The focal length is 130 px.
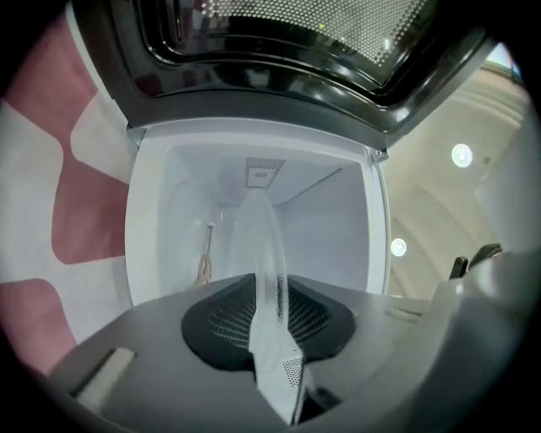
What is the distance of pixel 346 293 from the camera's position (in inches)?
2.55

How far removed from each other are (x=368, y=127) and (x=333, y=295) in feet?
0.419

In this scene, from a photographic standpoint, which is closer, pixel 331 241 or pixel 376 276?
pixel 376 276

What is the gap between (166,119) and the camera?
64mm

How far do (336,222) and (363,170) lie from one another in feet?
0.247

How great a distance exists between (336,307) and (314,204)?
0.183m

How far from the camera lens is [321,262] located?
190mm

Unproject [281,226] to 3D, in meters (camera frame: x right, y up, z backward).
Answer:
(0.042, -0.033, -0.360)

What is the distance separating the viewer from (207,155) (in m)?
0.096

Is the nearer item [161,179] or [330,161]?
[161,179]

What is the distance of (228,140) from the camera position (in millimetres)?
85

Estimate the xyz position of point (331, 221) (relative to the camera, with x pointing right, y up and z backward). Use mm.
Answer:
(92, -9, -170)

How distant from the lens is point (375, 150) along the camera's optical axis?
0.318ft

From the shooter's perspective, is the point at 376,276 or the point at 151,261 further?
the point at 376,276

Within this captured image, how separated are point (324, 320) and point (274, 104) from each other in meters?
0.134

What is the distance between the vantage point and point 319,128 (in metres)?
0.085

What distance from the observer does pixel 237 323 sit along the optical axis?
0.079 metres
